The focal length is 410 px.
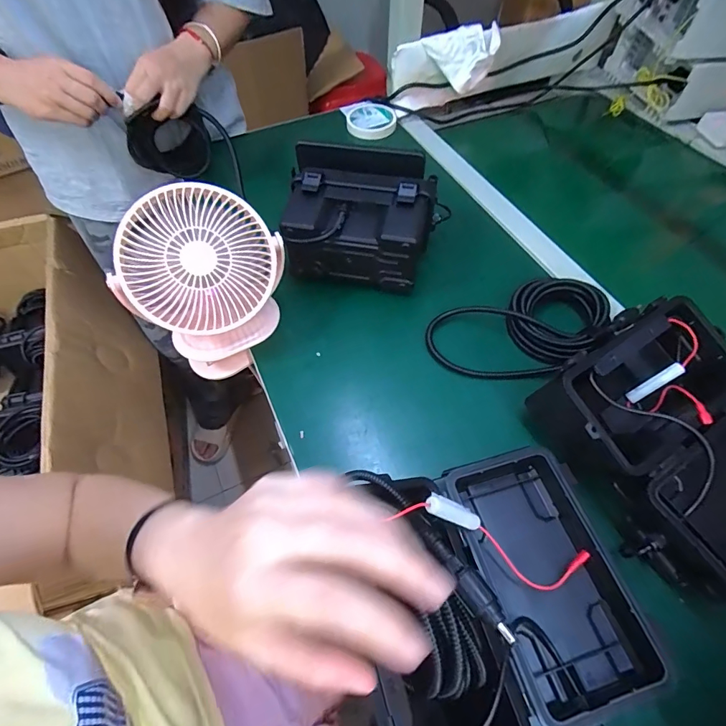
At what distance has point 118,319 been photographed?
81.2 cm

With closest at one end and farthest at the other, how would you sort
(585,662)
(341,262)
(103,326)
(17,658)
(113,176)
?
(17,658)
(585,662)
(341,262)
(113,176)
(103,326)

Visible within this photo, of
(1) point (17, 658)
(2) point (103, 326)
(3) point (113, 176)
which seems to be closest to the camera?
(1) point (17, 658)

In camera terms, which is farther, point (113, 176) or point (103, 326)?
point (103, 326)

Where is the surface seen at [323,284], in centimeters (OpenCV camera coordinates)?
(-5.0, -10.0, 52.1)

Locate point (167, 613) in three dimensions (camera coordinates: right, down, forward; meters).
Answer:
(-0.196, 0.251, 0.410)

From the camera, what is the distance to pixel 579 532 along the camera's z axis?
13.33 inches

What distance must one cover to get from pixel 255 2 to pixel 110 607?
854mm

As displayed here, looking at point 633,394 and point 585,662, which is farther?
point 633,394

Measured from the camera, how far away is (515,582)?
326 mm

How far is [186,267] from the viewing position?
40.7 cm

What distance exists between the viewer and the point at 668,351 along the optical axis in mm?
420

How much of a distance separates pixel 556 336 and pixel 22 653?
0.500 metres

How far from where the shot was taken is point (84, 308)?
2.522 feet

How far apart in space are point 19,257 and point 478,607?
1.128m

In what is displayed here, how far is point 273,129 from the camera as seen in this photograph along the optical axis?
0.750 m

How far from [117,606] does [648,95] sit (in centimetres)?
109.7

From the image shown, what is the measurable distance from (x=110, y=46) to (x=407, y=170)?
1.527ft

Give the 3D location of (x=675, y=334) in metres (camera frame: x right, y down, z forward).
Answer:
(0.314, -0.028, 0.411)

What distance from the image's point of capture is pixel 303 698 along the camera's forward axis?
0.439 meters

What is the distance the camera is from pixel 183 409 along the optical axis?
43.02 inches

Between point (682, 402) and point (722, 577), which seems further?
point (682, 402)

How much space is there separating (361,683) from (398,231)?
1.311 feet
